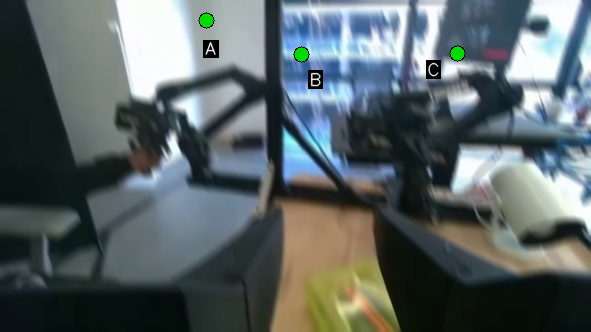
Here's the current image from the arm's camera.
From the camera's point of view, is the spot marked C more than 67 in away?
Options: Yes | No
No
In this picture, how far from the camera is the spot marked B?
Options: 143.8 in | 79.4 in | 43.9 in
143.8 in
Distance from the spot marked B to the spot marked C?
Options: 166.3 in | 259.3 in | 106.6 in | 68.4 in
106.6 in
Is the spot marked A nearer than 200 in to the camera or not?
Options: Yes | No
Yes
